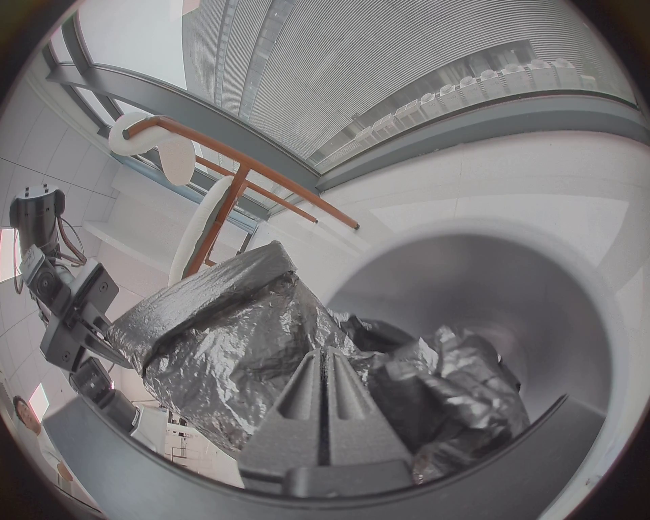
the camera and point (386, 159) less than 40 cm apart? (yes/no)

no

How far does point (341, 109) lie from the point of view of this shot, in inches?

approx. 19.1 in

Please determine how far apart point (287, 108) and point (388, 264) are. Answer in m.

approx. 0.756 m

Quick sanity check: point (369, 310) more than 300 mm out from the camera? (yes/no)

no

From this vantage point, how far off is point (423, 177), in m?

approx. 0.414 m

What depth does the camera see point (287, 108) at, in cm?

approx. 54.9 cm

